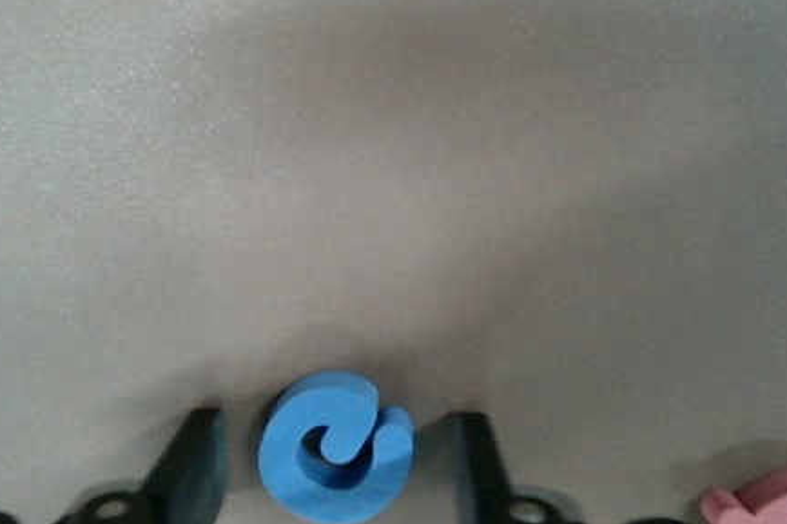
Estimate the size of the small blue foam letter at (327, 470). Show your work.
Real size ~ 3.3 cm
Endpoints: (303, 518), (371, 383)
Size in pixels = sqrt((371 - 303)**2 + (518 - 383)**2) = 151 px
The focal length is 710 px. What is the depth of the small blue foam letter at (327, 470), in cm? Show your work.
Distance = focal length * real size / size in pixels = 710 * 3.3 / 151 = 15.5 cm
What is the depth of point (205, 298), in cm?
14.8
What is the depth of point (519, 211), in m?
0.14
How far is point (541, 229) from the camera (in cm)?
14.5
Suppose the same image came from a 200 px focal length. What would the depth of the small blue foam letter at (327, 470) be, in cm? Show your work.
Distance = focal length * real size / size in pixels = 200 * 3.3 / 151 = 4.4 cm
